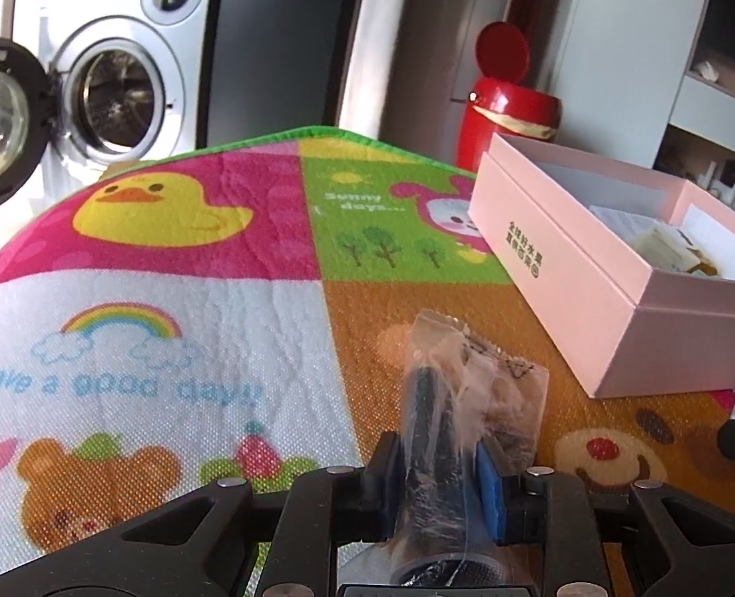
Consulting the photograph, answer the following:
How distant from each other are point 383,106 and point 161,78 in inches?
23.52

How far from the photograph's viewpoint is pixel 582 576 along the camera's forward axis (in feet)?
0.193

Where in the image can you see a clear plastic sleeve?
(467, 398)

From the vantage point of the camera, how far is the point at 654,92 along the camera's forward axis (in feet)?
4.557

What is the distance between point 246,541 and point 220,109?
1290 mm

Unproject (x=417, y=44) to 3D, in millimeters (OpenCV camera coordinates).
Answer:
(119, -717, 1275)

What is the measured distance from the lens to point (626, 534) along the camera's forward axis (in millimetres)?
80

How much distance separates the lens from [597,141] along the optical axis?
5.003 ft

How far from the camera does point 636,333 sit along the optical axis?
18.5 cm

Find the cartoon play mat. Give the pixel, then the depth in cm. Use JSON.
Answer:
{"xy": [134, 318], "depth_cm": 20.5}

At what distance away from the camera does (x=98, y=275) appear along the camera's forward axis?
0.747 feet

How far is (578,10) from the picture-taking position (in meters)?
1.318

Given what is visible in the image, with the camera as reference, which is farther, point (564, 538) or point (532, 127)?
point (532, 127)

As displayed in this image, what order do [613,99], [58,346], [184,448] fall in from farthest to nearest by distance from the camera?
[613,99], [58,346], [184,448]

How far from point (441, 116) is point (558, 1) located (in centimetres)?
64.8

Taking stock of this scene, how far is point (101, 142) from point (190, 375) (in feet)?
4.794

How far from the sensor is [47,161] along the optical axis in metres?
1.282

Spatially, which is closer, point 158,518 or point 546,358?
point 158,518

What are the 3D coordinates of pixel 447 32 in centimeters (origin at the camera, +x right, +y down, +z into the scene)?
(20.0, -75.1, 125.1)
